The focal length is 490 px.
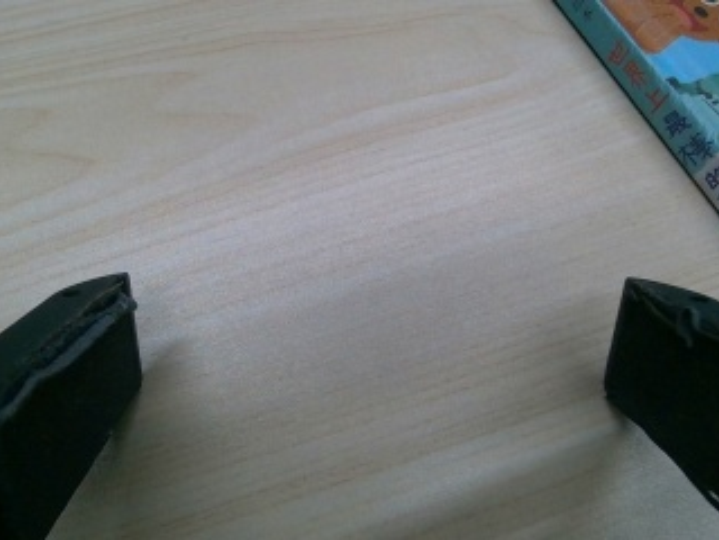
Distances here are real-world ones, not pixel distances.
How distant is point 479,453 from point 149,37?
0.452ft

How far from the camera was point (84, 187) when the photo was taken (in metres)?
0.111

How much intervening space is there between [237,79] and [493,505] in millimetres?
117

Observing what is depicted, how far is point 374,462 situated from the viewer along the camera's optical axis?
0.088 meters

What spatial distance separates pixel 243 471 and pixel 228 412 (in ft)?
0.036

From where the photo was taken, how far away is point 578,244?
112 millimetres

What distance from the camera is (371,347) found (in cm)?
9.8

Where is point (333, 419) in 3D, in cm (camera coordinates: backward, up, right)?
(-9.1, -2.8, -0.5)

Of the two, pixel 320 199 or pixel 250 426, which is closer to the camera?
pixel 250 426

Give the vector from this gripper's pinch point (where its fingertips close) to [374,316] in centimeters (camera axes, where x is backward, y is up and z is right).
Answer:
(1.3, -0.2, 0.1)

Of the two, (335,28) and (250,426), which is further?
(335,28)

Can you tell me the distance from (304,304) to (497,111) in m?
0.074

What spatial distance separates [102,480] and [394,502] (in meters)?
0.050

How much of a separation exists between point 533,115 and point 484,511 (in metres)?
0.095

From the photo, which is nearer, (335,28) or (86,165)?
(86,165)

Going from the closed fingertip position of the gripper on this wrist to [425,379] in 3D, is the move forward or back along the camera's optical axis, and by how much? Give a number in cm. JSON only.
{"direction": "back", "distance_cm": 1.9}

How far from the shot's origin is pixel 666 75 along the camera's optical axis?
12.4 cm

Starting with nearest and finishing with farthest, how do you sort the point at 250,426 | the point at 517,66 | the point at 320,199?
the point at 250,426 < the point at 320,199 < the point at 517,66

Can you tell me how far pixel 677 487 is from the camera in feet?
0.297

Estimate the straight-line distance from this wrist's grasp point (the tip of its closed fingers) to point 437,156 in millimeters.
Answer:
40

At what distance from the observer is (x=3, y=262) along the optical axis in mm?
101

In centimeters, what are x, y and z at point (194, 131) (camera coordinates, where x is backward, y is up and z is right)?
(-12.1, 3.5, -4.2)

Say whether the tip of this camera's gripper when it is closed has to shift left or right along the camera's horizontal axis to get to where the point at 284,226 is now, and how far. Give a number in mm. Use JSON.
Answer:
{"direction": "left", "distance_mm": 19}

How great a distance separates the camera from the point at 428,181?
0.385ft

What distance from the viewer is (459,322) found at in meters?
0.101

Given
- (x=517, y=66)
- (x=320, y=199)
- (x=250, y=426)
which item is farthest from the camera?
(x=517, y=66)

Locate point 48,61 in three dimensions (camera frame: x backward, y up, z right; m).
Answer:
(-0.129, 0.058, -0.087)
